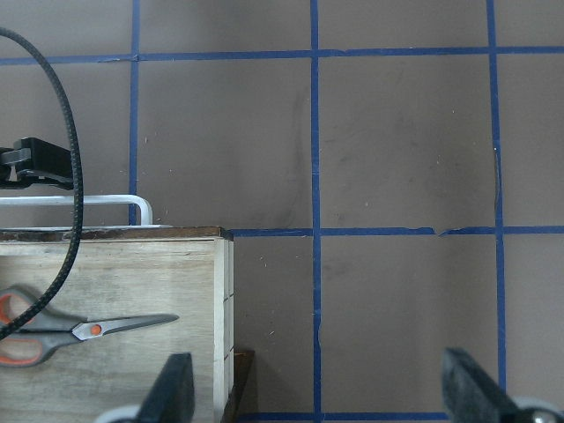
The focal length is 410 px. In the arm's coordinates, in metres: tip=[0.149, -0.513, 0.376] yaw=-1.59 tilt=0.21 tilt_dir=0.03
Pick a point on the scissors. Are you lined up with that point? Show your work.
Scissors: at (49, 330)
Going straight down, the gripper lands at: (300, 286)
Error right in the picture ≈ -0.254 m
Error up in the picture ≈ -0.029 m
Picture right, in the arm's axes = (cos(yaw), sin(yaw)) = (cos(-1.59), sin(-1.59)) = (-0.019, -1.000)
Picture up, in the arm's axes = (-sin(yaw), cos(yaw)) = (1.000, -0.019)
Move = error right * picture right + error up * picture up = -0.254 * (-0.019, -1.000) + (-0.029) * (1.000, -0.019) = (-0.024, 0.255) m
Goal = tip + move = (0.149, -0.513) + (-0.024, 0.255) = (0.125, -0.258) m
Length of the move = sqrt((-0.024)^2 + 0.255^2) = 0.256 m
Lined up (within 0.02 m)? 0.256 >= 0.02, so no
